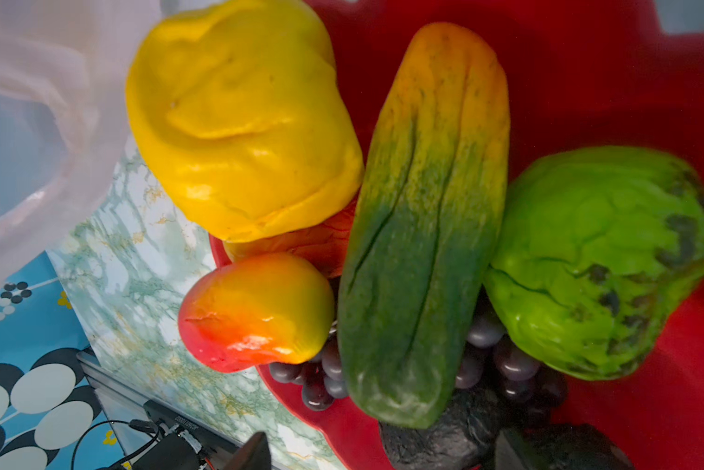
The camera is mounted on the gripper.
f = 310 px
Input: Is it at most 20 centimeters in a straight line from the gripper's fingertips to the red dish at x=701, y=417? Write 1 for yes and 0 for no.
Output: 1
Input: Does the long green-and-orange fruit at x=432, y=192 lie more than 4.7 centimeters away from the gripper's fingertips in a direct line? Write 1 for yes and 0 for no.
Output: 1
